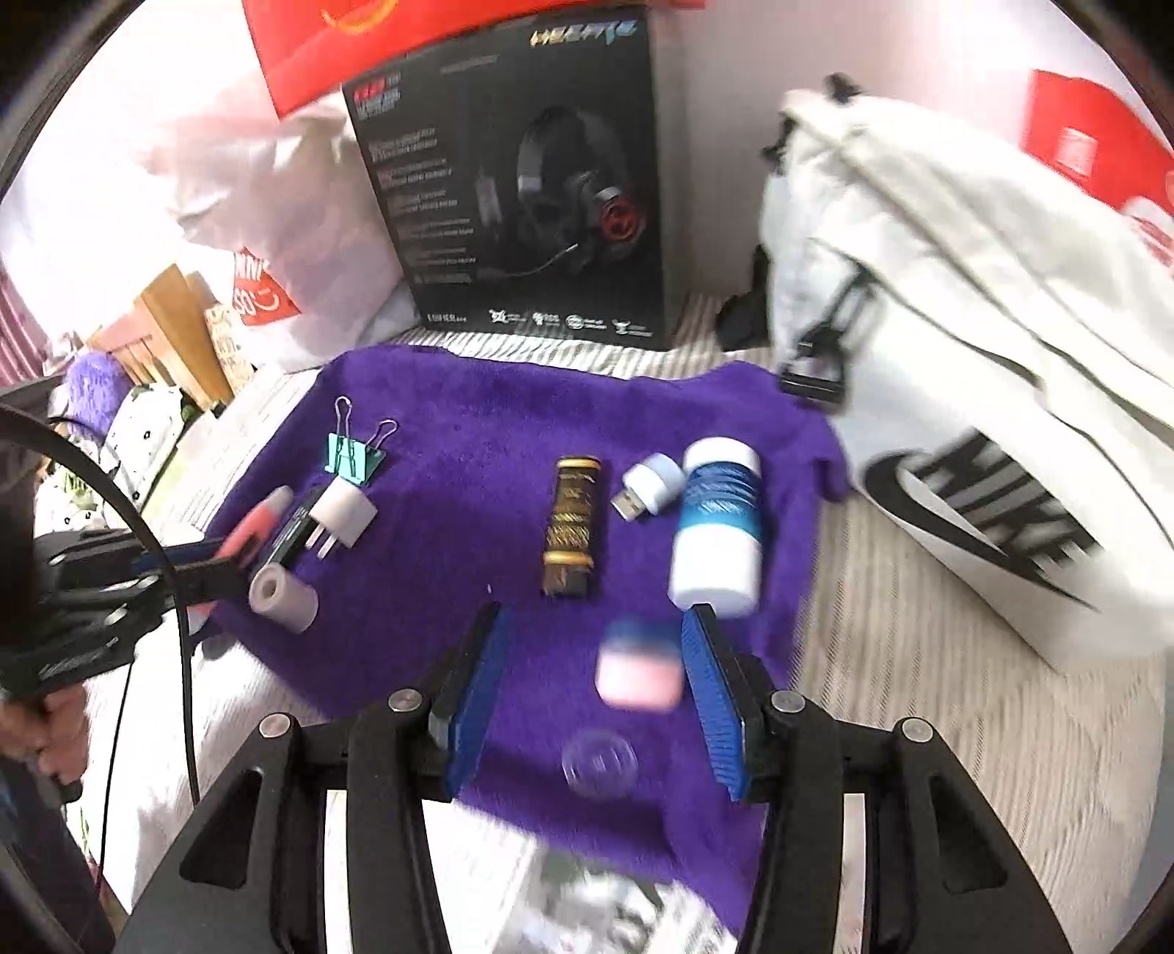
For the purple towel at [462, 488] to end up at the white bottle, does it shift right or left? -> right
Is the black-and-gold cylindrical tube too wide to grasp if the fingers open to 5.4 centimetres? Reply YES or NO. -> NO.
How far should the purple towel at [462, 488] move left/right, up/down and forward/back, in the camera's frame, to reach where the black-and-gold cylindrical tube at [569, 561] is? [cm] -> right: 6.3, down: 3.4, back: 4.5
